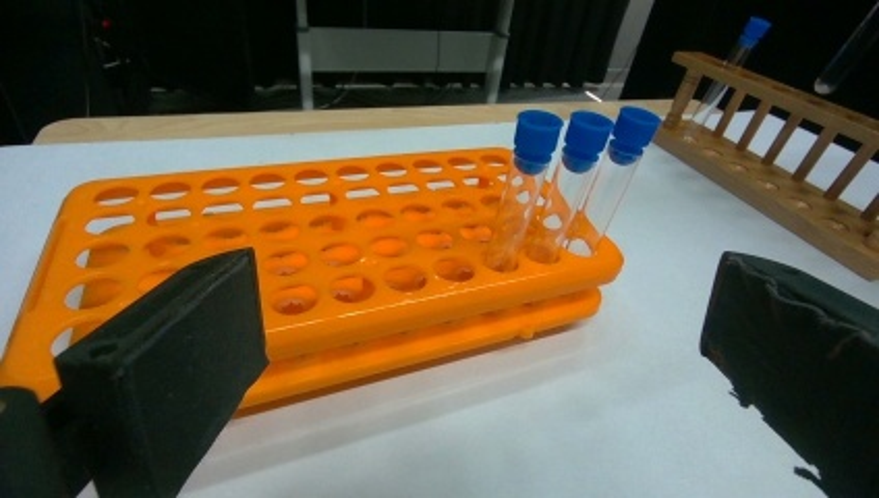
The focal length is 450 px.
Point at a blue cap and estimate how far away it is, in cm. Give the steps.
Location: (589, 127)
Opposite edges: (578, 170), (594, 112)
Apparent size = sqrt((594 - 578)**2 + (170 - 112)**2) = 60 px
True size ~ 2.2 cm
Depth = focal length * true size / apparent size = 450 * 2.2 / 60 = 16.5 cm
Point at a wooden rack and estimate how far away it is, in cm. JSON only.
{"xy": [838, 227], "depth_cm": 34.2}
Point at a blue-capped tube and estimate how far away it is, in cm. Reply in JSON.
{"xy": [537, 123], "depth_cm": 15.9}
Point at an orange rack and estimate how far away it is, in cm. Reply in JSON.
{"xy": [363, 229], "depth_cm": 21.0}
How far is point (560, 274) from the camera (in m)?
0.20
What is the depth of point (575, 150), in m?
0.17
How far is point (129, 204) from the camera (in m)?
0.21
